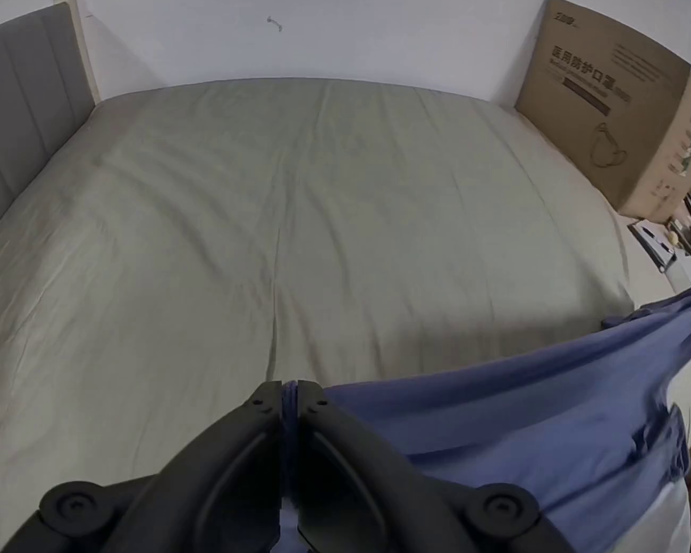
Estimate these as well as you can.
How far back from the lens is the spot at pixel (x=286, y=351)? About 0.284 m
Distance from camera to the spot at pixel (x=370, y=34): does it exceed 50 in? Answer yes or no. No
